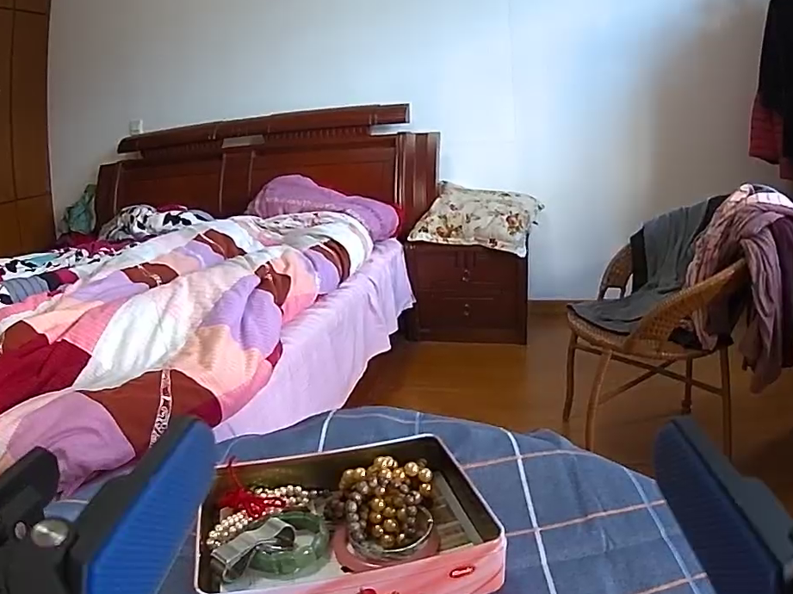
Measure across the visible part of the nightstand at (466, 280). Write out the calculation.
True span ≈ 42.5 cm
Opposite edges: (465, 340), (467, 245)
Apparent span = √((467 − 465)² + (340 − 245)²) = 95 px
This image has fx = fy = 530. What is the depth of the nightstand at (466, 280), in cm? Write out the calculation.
Distance = focal length × true span / apparent span = 530 × 42.5 / 95 = 237.1 cm
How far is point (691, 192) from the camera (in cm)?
238.0
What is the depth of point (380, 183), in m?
2.385
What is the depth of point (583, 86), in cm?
236.6
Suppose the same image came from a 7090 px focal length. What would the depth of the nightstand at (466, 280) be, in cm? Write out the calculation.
Distance = focal length × true span / apparent span = 7090 × 42.5 / 95 = 3171.8 cm
